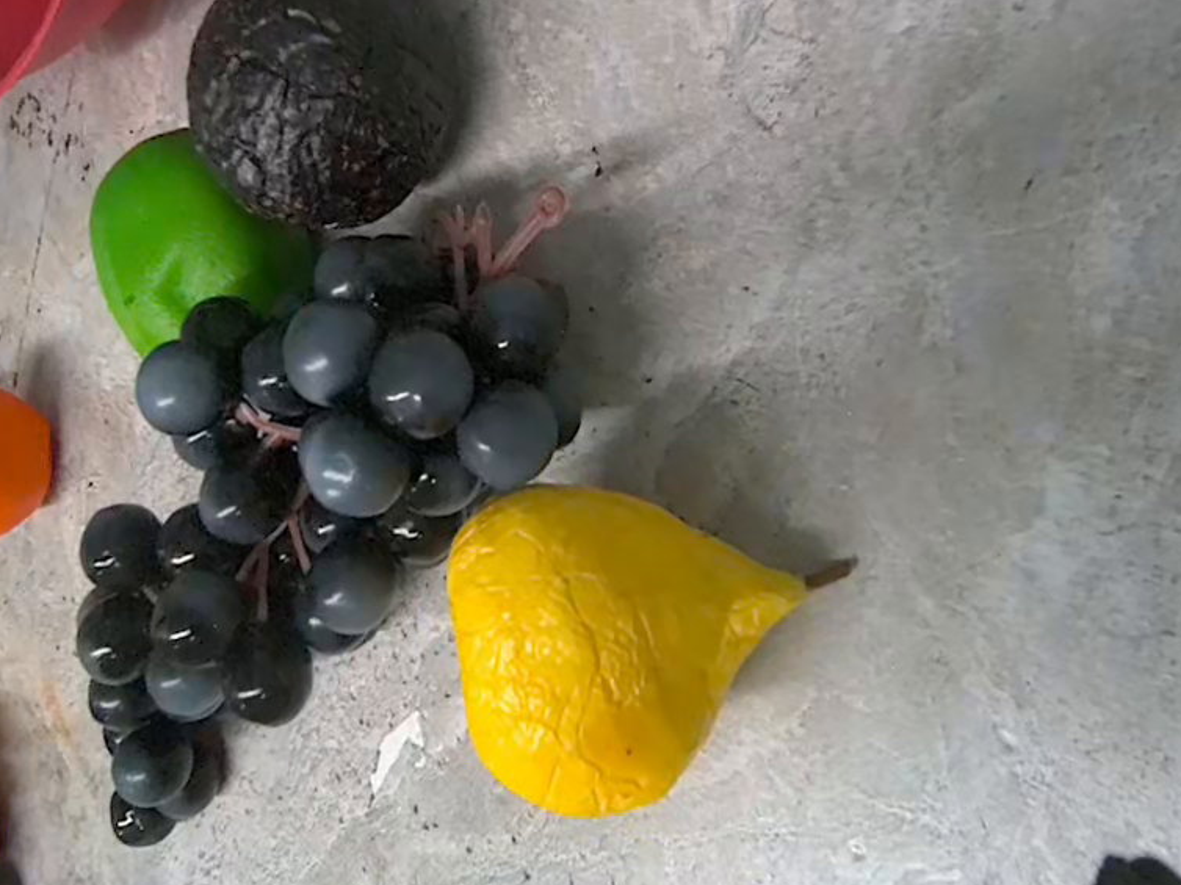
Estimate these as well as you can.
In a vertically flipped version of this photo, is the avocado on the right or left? left
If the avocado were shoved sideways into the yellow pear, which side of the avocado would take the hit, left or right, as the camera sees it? right
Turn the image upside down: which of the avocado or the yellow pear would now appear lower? the avocado
